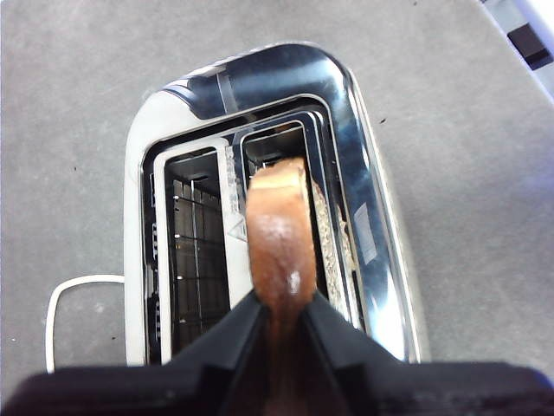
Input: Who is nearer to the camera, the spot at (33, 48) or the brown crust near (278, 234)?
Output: the brown crust near (278, 234)
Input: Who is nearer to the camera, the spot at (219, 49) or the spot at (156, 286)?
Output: the spot at (156, 286)
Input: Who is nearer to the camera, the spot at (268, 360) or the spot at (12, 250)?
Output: the spot at (268, 360)
